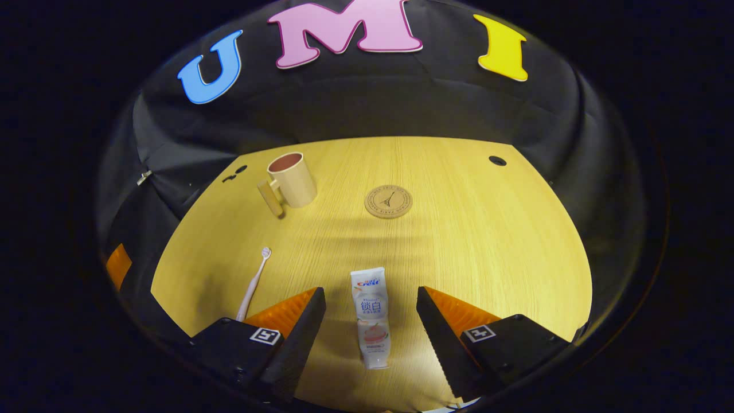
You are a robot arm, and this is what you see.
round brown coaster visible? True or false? true
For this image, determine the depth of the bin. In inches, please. no bin visible
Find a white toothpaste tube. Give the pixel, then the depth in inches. [371, 318], 7.9 in
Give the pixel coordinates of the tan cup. [291, 179]
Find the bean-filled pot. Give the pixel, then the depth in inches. not visible
